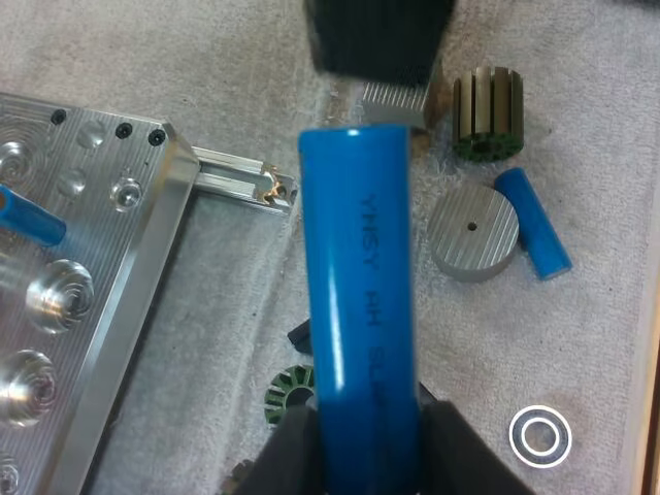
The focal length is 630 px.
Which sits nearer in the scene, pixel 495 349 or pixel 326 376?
pixel 326 376

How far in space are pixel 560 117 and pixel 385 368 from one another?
1.060ft

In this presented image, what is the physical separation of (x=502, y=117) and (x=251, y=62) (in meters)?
0.174

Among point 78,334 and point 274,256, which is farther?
point 274,256

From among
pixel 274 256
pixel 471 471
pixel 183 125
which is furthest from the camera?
pixel 183 125

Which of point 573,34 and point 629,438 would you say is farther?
point 573,34

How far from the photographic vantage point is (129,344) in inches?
13.81

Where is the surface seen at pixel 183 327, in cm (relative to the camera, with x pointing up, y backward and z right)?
(-4.1, -37.3, -9.5)

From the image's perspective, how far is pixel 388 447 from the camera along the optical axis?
0.083 metres

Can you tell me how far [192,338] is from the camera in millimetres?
371

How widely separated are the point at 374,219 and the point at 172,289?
319mm

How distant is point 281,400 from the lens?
31.6cm

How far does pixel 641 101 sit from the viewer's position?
36.0cm

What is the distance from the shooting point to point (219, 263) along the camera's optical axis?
1.248ft

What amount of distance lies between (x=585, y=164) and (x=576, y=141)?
0.015 meters

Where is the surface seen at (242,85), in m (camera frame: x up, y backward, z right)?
(0.114, -0.413, -0.066)

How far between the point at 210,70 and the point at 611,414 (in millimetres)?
319

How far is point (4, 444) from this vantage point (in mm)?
321

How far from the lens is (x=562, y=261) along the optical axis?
331 mm

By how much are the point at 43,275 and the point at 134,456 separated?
11.3 cm

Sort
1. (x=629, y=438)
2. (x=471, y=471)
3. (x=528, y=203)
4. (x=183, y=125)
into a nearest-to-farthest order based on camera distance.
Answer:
(x=471, y=471)
(x=629, y=438)
(x=528, y=203)
(x=183, y=125)

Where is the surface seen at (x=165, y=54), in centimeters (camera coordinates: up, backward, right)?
(14.0, -43.2, -12.2)

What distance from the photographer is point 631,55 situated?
0.368 meters
